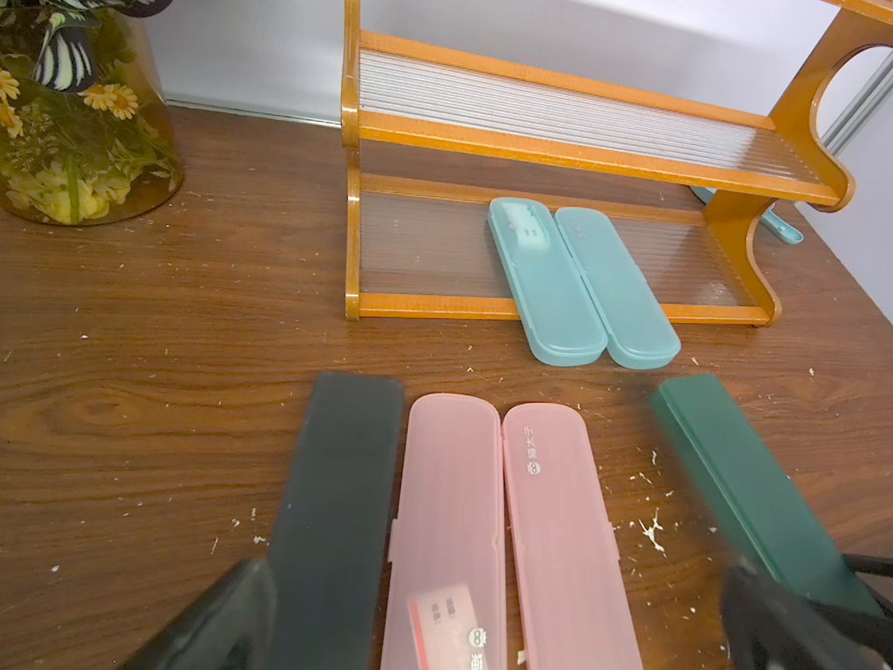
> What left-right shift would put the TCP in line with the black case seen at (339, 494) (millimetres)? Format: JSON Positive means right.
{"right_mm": -110}
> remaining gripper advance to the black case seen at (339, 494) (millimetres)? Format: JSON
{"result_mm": 142}
